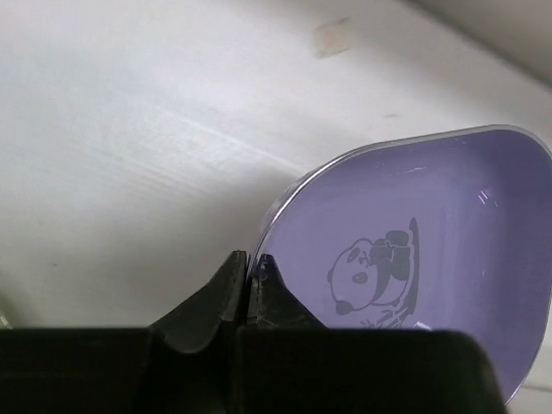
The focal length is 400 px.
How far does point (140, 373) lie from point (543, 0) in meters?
0.340

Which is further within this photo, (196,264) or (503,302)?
(196,264)

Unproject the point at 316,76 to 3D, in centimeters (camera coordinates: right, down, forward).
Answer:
(2.8, -9.1, 28.3)

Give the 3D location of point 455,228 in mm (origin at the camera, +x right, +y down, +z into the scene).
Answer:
(82, 10, 185)

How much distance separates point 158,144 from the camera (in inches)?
9.82

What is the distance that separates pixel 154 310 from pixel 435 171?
182 mm

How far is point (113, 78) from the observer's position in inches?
9.48

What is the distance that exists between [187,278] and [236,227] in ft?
0.150

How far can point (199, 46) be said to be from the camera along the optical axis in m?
0.257

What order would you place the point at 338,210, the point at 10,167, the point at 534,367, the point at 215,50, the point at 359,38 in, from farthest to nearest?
the point at 534,367
the point at 359,38
the point at 215,50
the point at 10,167
the point at 338,210

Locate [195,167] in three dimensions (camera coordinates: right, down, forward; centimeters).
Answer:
(-5.2, -2.5, 25.7)

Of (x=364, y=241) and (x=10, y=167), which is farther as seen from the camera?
(x=10, y=167)

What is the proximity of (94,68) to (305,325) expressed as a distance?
221mm

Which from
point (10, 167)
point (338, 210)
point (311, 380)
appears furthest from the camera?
point (10, 167)

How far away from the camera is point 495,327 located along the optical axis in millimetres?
195

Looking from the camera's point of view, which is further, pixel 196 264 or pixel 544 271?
pixel 196 264

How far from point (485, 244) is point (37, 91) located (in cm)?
25.4

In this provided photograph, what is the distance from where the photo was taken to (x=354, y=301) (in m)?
0.175

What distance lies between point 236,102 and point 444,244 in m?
0.157

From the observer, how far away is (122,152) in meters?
0.243

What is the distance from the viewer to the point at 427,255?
18.3 cm

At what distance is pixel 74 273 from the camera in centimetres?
23.5

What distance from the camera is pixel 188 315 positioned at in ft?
0.281
